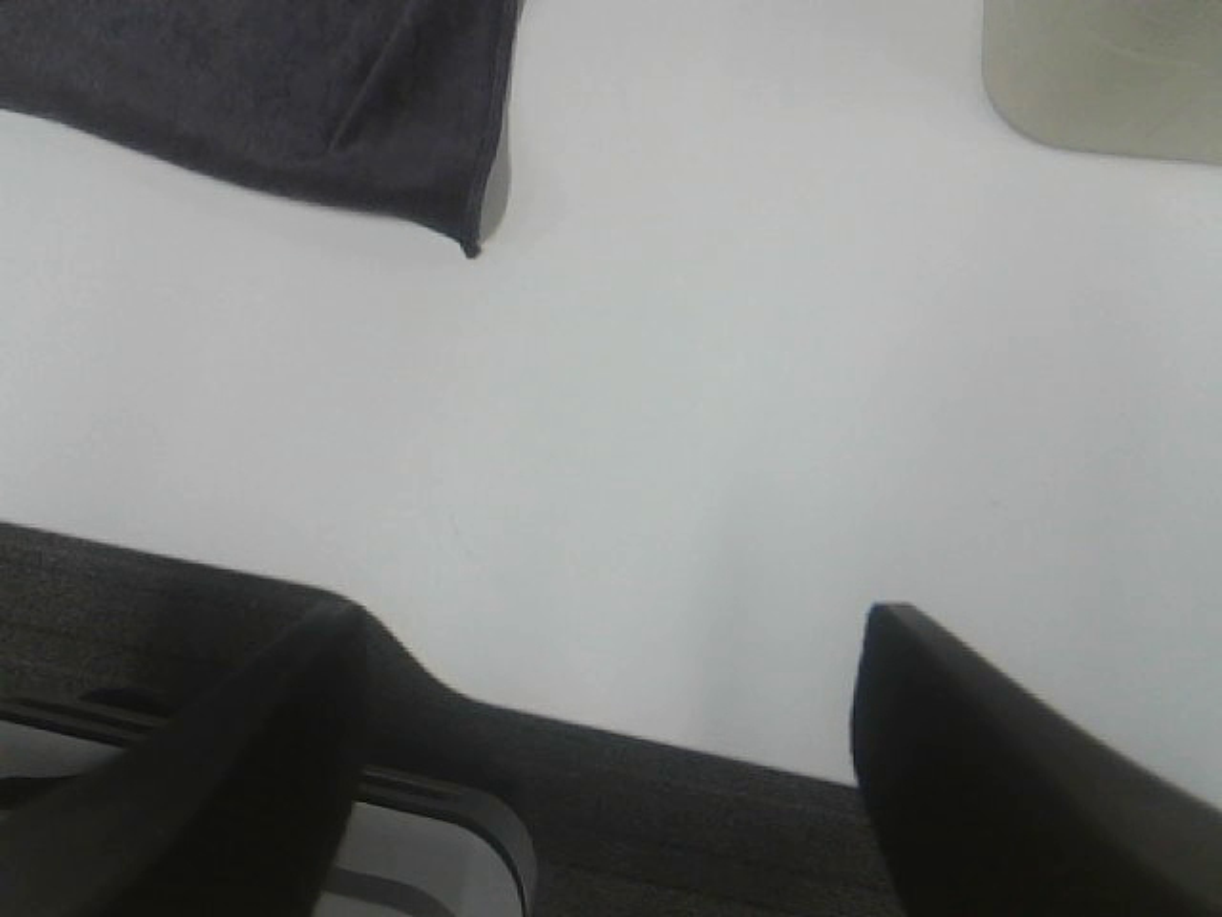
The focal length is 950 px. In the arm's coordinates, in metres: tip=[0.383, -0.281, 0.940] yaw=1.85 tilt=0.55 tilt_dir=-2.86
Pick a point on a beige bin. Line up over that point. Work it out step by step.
Beige bin: pixel (1089, 75)
Where the gripper would land: (597, 632)
Gap right in the image ~ 0.147 m
Gap up in the image ~ 0.169 m
Image right, in the arm's axes = (cos(yaw), sin(yaw)) = (cos(1.85), sin(1.85)) = (-0.276, 0.961)
Image up, in the arm's axes = (-sin(yaw), cos(yaw)) = (-0.961, -0.276)
Move = gap right * image right + gap up * image up = 0.147 * (-0.276, 0.961) + 0.169 * (-0.961, -0.276) = (-0.203, 0.095) m
Target = tip + move = (0.383, -0.281) + (-0.203, 0.095) = (0.180, -0.186) m
Distance to move = sqrt((-0.203)**2 + 0.095**2) = 0.224 m
Lined up to begin with (within 0.02 m)? 0.224 >= 0.02, so no
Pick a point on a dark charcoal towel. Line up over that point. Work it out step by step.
Dark charcoal towel: pixel (350, 104)
Where the gripper would land: (597, 632)
Gap right in the image ~ -0.091 m
Gap up in the image ~ 0.186 m
Image right, in the arm's axes = (cos(yaw), sin(yaw)) = (cos(1.85), sin(1.85)) = (-0.276, 0.961)
Image up, in the arm's axes = (-sin(yaw), cos(yaw)) = (-0.961, -0.276)
Move = gap right * image right + gap up * image up = -0.091 * (-0.276, 0.961) + 0.186 * (-0.961, -0.276) = (-0.154, -0.139) m
Target = tip + move = (0.383, -0.281) + (-0.154, -0.139) = (0.229, -0.420) m
Distance to move = sqrt((-0.154)**2 + (-0.139)**2) = 0.207 m
Lined up to begin with (within 0.02 m)? 0.207 >= 0.02, so no
